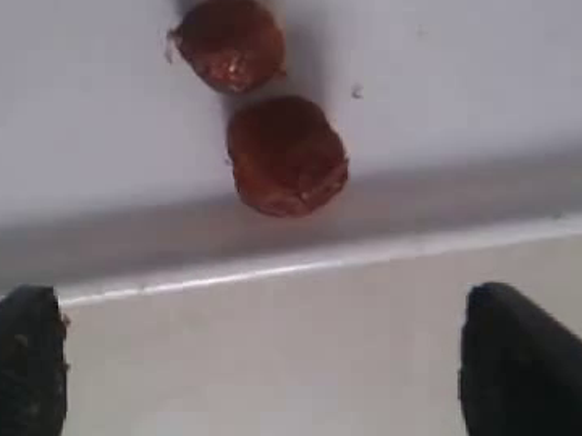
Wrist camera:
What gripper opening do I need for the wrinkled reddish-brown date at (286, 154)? 2.5 centimeters
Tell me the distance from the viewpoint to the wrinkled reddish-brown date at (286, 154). It's roughly 17.1 centimeters from the lens.
